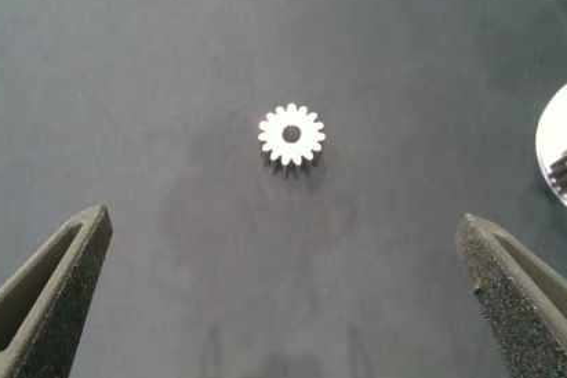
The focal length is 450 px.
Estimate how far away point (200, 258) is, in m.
0.366
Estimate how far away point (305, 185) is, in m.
0.372
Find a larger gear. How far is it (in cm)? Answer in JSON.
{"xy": [291, 135], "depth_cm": 36.1}
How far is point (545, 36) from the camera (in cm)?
38.7
